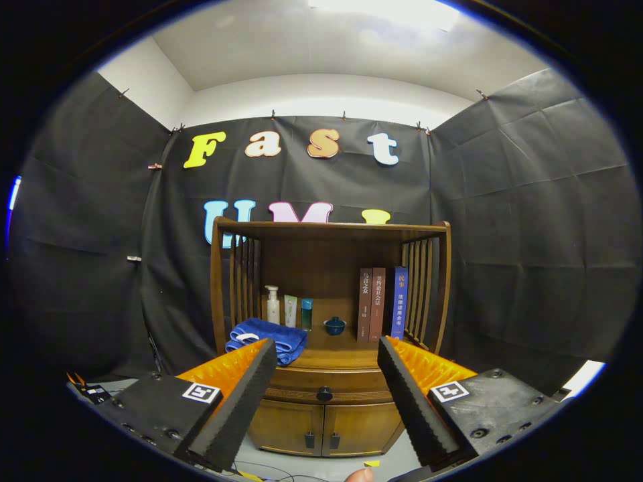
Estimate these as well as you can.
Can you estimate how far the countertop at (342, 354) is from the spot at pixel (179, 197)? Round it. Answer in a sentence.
The spot at pixel (179, 197) and the countertop at (342, 354) sit about 134 cm from each other.
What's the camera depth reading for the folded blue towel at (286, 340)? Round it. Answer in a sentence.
The picture puts the folded blue towel at (286, 340) at a depth of 50 cm.
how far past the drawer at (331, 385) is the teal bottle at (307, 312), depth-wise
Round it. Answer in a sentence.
Behind the drawer at (331, 385), at a greater camera distance, sits the teal bottle at (307, 312), by 25 cm.
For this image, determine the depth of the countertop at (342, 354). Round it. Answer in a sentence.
Measured from the camera, the countertop at (342, 354) is 52 cm away.
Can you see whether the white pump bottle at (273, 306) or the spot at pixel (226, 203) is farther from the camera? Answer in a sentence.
When the white pump bottle at (273, 306) and the spot at pixel (226, 203) are compared by camera distance, the farther is the spot at pixel (226, 203).
